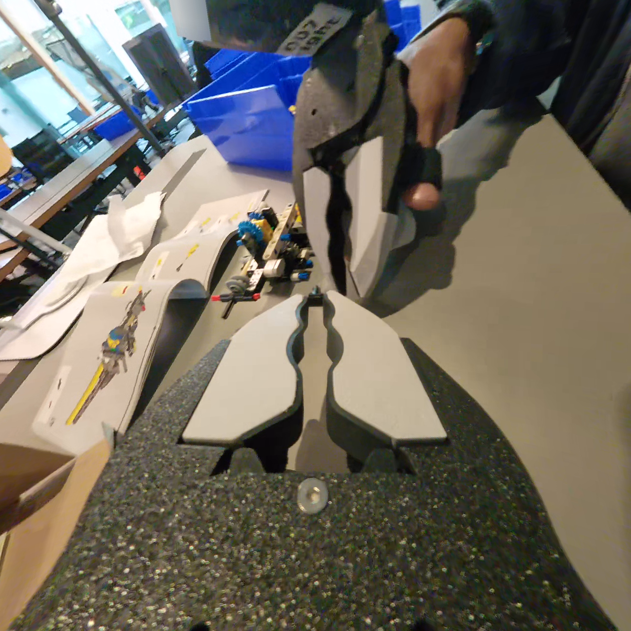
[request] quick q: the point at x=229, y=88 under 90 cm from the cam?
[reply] Yes.
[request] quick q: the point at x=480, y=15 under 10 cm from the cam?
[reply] No.
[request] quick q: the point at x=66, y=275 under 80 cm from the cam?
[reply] Yes.
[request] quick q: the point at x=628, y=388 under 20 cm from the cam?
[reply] Yes.
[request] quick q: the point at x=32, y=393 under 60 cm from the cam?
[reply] Yes.
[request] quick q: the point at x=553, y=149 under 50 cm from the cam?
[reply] Yes.
